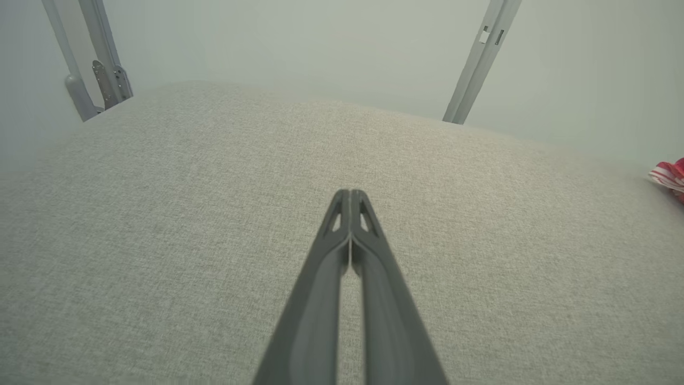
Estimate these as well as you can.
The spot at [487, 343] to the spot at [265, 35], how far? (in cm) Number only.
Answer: 75.9
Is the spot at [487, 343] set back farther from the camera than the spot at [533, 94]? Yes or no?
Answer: No
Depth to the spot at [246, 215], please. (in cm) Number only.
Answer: 21.7
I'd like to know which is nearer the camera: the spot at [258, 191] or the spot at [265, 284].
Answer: spot at [265, 284]
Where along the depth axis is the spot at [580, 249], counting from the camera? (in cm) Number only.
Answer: 24.2
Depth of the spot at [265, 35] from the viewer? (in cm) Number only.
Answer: 66.6
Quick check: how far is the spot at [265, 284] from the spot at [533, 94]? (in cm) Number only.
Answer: 84.8
